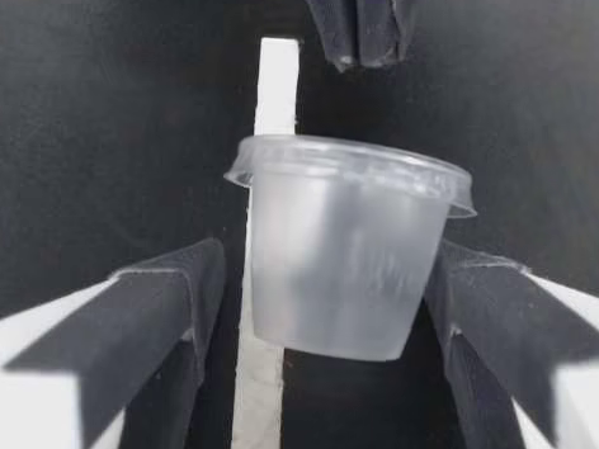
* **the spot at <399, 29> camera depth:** 13 cm.
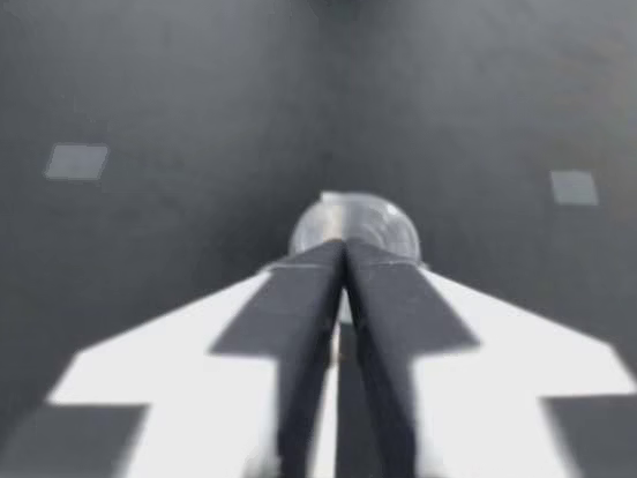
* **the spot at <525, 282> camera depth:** 29 cm.
